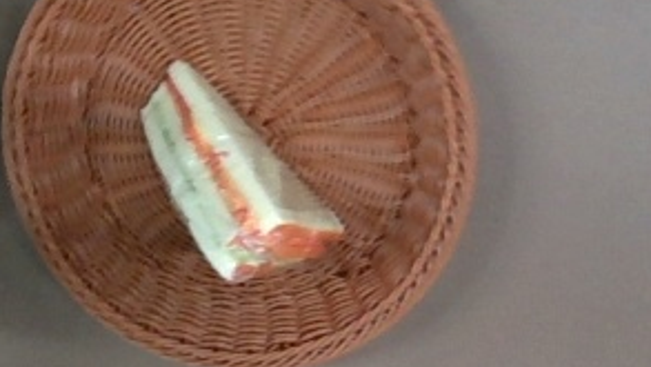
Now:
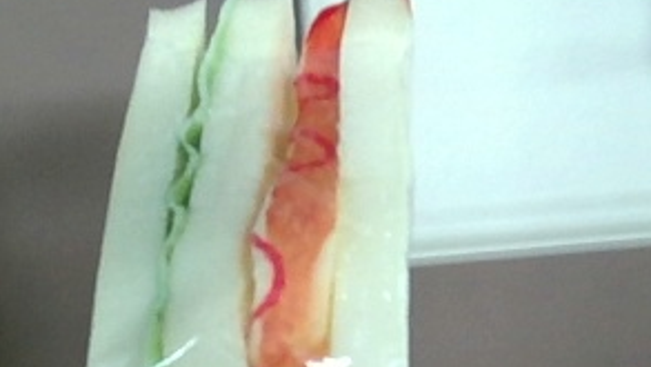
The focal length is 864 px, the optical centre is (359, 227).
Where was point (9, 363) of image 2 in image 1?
[504, 236]
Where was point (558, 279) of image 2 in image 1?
out of view
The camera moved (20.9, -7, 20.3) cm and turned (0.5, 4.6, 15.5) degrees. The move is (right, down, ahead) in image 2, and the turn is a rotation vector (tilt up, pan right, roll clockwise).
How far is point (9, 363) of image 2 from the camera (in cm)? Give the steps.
Match in image 1: (504, 236)
Lens distortion: small
With the camera's turn undone = (504, 236) rotated by (-0.5, -4.6, -15.5) degrees = (432, 214)
Disparity in x = 432 - 9 = 423 px
Pixels from centre = 432 - 359 = 73 px
Depth = (focal length * move right - pixels from centre * move ahead) / disparity = (864 * 20.9 - 73 * 20.3) / 423 = (18057.6 - 1481.9) / 423 = 16575.7 / 423 = 39.2 cm
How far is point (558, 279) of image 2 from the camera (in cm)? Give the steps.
Match in image 1: out of view, so can't triangulate
Estimated depth ~ 39.8 cm
